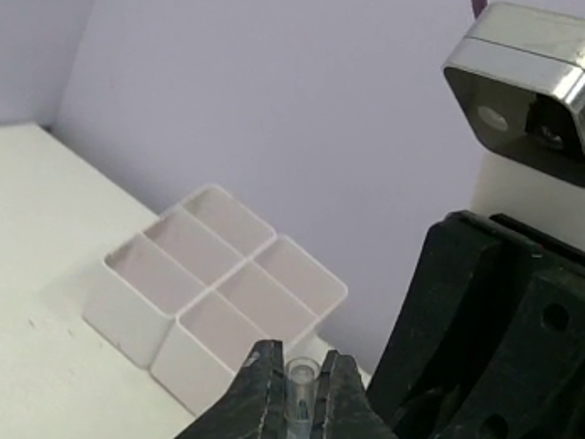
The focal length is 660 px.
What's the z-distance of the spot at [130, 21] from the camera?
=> ~889 mm
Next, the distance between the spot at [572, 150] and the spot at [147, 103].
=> ~798 mm
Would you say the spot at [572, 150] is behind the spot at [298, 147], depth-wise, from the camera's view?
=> no
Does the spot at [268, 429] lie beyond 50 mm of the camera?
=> yes
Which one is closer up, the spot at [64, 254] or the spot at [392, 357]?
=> the spot at [392, 357]
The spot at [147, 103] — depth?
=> ~905 mm
